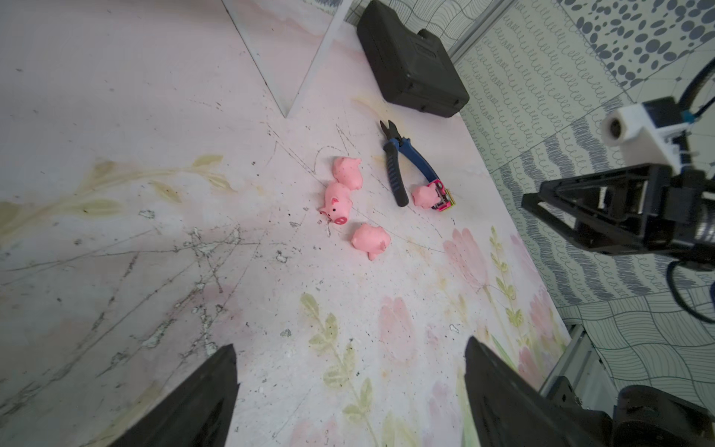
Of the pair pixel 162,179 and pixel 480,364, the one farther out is pixel 162,179.
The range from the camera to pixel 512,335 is 0.412 m.
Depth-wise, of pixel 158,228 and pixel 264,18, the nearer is pixel 158,228.
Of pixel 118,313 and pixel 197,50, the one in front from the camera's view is pixel 118,313.
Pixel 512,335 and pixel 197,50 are 0.583 m apart.
